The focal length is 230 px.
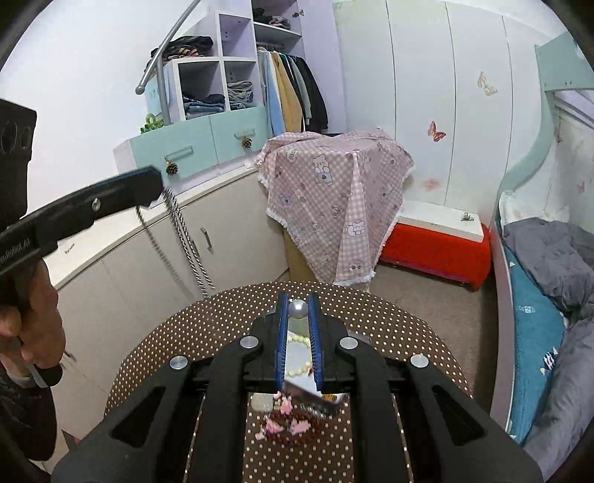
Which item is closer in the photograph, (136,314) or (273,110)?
(136,314)

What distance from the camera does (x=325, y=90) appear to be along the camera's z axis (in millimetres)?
1292

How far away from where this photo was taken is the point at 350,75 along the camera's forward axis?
1.199 meters

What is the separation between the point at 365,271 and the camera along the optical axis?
97.0 centimetres

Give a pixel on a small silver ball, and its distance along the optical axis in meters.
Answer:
(298, 309), 0.125 meters

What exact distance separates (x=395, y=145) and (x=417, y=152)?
253mm

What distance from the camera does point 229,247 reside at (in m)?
1.010

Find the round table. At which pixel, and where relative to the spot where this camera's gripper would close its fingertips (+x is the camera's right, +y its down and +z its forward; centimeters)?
(389, 334), offset (14.3, 10.5, 18.4)

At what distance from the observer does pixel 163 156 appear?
732 millimetres

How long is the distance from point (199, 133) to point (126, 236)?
51.6cm

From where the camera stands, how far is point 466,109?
91.1cm

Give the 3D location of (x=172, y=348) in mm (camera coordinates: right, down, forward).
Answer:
(-214, 184, 326)

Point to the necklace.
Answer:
(178, 230)

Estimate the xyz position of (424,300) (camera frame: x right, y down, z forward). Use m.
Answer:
(0.754, 0.342, 1.167)

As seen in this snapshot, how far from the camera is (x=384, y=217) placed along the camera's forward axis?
3.923 ft

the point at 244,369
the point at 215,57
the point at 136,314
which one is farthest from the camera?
the point at 215,57

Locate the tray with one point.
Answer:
[333, 404]

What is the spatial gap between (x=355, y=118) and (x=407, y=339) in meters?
1.470

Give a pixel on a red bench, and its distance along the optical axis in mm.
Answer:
(438,252), 1161 mm

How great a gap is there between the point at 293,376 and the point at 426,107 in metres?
1.519

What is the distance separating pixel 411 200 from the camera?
142.0 cm

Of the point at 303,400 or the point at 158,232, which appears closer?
the point at 303,400
